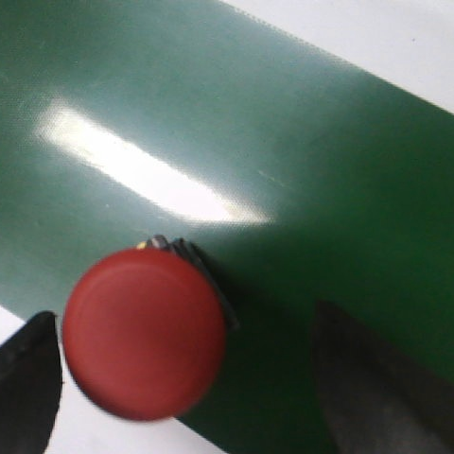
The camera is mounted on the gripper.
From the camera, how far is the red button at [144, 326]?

10.0 cm

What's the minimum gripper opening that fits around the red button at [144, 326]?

3.6 cm

